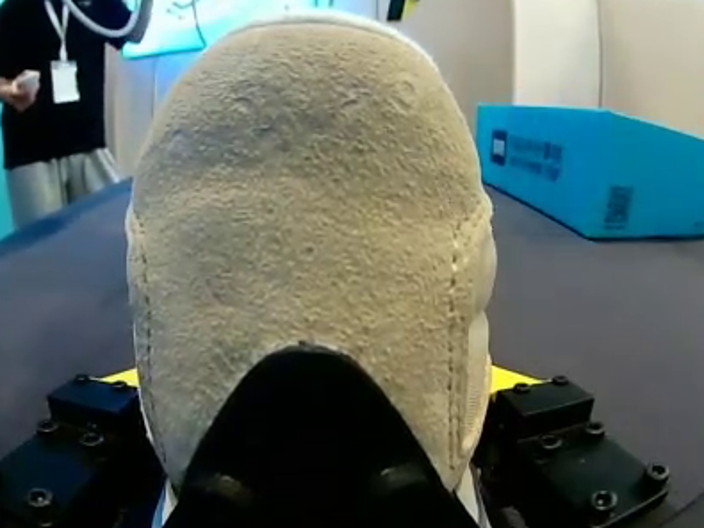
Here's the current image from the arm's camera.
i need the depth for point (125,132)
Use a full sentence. The distance between the camera and point (125,132) comes out to 170.3cm.
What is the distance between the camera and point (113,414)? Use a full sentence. Point (113,414) appears at a camera distance of 6.7cm.
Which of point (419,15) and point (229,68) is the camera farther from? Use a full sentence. Between point (419,15) and point (229,68), the one lying at greater depth is point (419,15).
